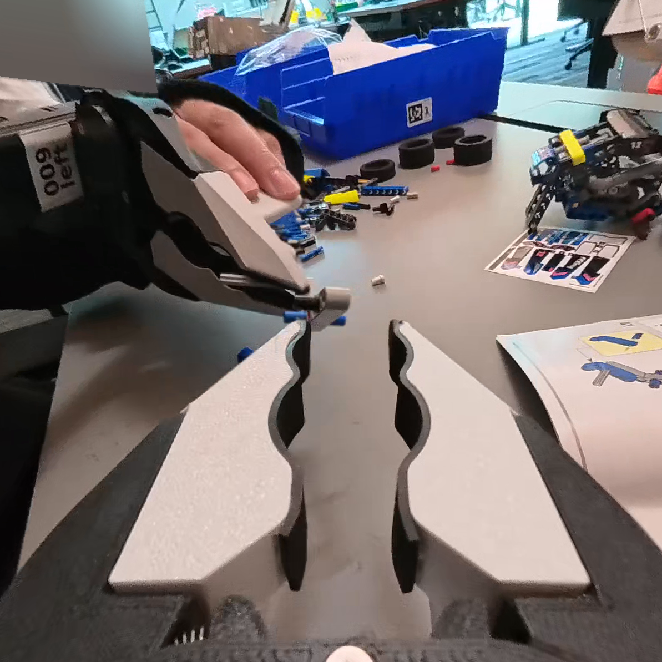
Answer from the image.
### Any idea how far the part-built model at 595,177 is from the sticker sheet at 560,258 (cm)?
7.2 centimetres

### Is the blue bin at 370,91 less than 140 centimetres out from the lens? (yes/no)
yes

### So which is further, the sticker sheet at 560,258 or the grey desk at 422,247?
the grey desk

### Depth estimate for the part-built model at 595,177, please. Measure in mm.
340 millimetres

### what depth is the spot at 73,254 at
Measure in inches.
13.8 inches

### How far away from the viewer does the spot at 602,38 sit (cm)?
211.8 centimetres

